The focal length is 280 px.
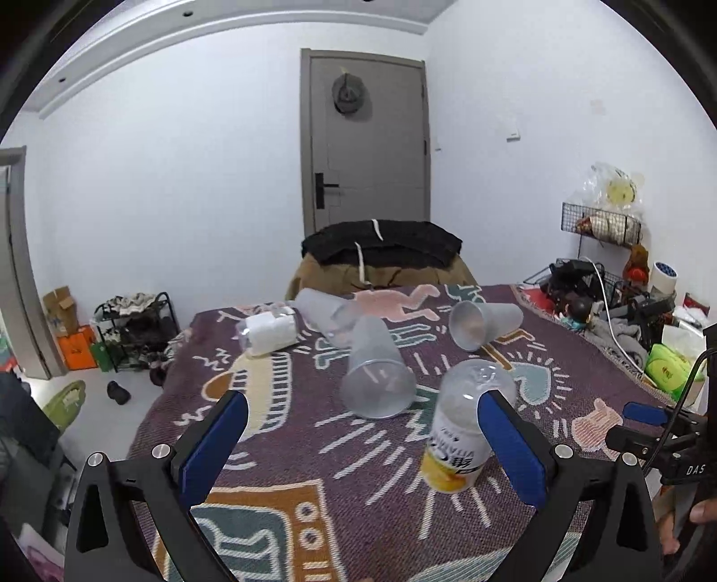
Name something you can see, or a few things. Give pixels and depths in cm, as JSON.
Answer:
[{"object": "patterned blanket", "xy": [278, 456], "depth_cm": 26.8}]

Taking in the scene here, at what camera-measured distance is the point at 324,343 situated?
1.637 ft

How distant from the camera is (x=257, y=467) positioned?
0.253 metres

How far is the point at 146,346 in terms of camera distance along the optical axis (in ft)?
4.994

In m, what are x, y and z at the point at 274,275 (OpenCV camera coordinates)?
(-0.589, -0.239, 1.802)

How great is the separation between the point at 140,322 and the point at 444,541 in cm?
206.8

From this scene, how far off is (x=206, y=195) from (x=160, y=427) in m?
1.663

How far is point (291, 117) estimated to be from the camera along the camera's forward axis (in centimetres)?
140.0

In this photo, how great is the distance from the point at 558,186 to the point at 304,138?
1450 millimetres

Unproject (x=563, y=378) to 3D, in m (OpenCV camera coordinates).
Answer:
(0.337, 0.112, 0.358)

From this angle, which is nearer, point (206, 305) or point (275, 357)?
point (275, 357)

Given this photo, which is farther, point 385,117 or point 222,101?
point 385,117

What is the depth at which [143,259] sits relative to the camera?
1463mm

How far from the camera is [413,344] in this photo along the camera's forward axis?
1.592 ft

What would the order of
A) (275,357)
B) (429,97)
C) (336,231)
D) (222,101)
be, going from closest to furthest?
(275,357)
(336,231)
(222,101)
(429,97)

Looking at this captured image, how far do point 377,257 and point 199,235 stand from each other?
136.1 cm

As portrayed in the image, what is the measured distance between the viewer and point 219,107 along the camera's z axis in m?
1.234

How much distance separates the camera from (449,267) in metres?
0.780
